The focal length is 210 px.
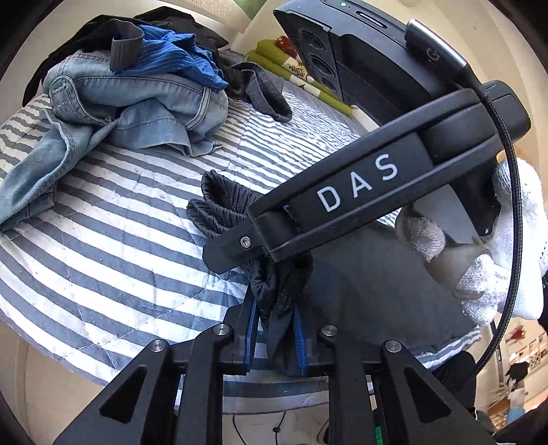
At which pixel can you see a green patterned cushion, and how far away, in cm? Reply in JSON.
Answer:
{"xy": [291, 68], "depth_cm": 101.9}

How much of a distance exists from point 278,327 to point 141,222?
0.127m

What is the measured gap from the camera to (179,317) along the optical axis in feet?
0.387

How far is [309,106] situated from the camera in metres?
0.707

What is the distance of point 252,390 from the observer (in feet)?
0.348

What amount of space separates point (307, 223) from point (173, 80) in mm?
195

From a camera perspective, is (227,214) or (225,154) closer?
(227,214)

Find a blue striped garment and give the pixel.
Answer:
(171, 58)

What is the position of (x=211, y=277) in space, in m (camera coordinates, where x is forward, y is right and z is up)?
(0.147, -0.046, -0.033)

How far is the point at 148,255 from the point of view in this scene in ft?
0.429

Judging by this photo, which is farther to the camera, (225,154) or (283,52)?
(283,52)

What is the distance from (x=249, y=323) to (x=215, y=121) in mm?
216

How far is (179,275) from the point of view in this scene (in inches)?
5.33

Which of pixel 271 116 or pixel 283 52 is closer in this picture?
pixel 271 116

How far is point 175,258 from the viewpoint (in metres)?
0.141

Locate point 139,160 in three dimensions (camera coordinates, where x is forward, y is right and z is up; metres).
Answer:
(0.175, -0.138, 0.074)

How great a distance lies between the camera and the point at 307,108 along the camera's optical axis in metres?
0.648

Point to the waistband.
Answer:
[219, 202]

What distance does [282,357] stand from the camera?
0.386 feet

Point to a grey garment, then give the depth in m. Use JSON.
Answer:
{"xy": [260, 92], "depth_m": 0.354}

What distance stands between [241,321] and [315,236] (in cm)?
5.3
